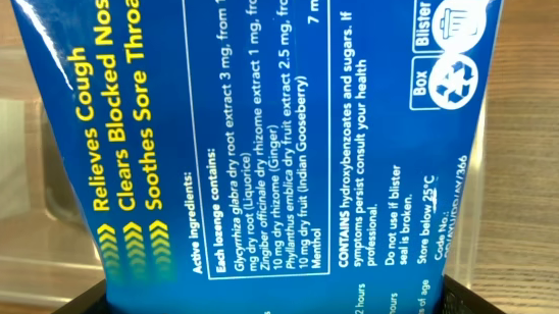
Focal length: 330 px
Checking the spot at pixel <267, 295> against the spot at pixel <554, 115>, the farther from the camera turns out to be the spot at pixel <554, 115>.
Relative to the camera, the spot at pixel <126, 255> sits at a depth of 6.6 centimetres.
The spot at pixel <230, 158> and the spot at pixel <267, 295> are 3.0 centimetres apart.
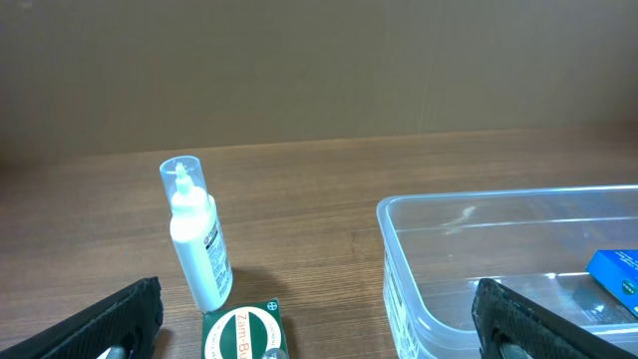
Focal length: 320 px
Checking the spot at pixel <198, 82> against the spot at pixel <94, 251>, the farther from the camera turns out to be the spot at pixel <198, 82>.
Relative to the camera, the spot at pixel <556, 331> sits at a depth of 6.4 centimetres.
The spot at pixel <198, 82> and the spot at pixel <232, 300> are 38.9 centimetres apart.
